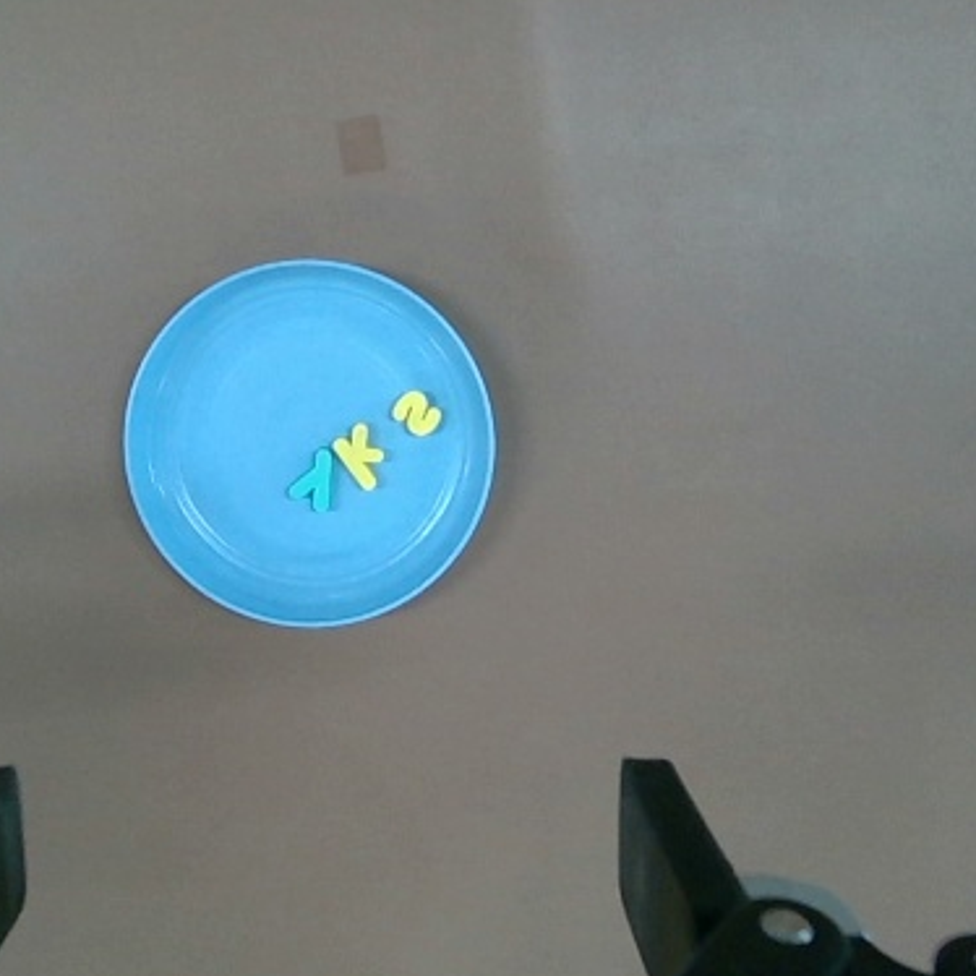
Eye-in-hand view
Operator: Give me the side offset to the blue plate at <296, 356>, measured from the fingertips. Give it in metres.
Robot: 0.041 metres to the left or so.
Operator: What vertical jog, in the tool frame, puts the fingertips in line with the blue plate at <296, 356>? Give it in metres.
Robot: Go 0.052 metres up.
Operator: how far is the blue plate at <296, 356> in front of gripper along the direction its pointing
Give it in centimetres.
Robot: I'd say 39.3 centimetres.
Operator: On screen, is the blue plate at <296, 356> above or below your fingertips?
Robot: In the image, the blue plate at <296, 356> is above the fingertips.
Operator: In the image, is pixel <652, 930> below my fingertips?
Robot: Yes.
